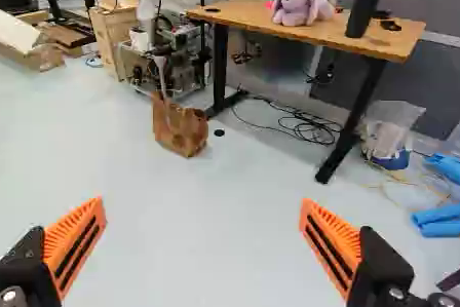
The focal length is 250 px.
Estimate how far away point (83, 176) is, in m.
1.352
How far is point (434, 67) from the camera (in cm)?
123.2
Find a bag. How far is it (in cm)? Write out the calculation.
Location: (181, 128)
Edge pixels: (152, 116), (207, 139)
Apparent size = √((207 − 152)² + (139 − 116)²) = 60 px
Physical size ≈ 36.3 cm
Depth = focal length × physical size ÷ apparent size = 250 × 36.3 ÷ 60 = 151.2 cm
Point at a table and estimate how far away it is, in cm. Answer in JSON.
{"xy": [253, 17], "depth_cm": 121.2}
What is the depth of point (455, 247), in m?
1.016
